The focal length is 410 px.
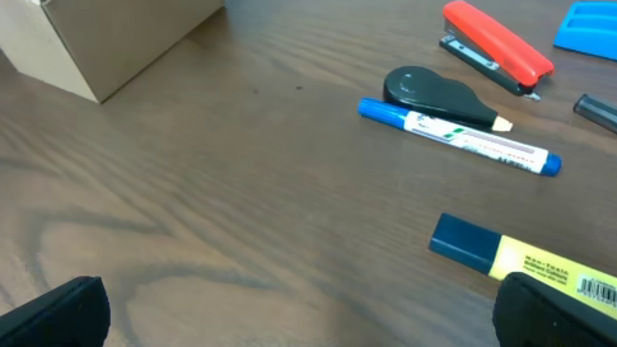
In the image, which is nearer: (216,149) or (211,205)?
(211,205)

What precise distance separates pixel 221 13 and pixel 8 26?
205mm

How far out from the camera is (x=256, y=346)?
220 millimetres

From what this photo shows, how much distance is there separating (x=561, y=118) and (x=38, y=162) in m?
0.405

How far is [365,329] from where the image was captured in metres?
0.220

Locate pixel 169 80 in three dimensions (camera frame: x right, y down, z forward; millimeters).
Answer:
(-131, -88, 381)

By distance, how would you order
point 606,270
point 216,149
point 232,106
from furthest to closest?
point 232,106 → point 216,149 → point 606,270

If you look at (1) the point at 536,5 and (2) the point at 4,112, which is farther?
(1) the point at 536,5

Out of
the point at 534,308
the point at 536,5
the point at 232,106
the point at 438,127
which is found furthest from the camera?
the point at 536,5

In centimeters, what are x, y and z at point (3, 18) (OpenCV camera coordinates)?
(-26.3, -13.3, 33.8)

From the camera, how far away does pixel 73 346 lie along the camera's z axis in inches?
3.31

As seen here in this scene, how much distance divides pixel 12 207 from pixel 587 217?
387 mm

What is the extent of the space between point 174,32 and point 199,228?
0.238 m

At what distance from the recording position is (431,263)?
0.787 ft

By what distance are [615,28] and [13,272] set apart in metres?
0.478

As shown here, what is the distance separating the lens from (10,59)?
403mm

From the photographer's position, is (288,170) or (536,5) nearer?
(288,170)

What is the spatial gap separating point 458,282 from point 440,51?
0.222 meters

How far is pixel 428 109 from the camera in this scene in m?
0.302

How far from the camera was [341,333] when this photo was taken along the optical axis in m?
0.220

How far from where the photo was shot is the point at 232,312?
0.232 m

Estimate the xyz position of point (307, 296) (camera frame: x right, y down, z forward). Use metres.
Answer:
(-0.001, 0.069, 0.234)

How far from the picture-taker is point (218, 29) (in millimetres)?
432
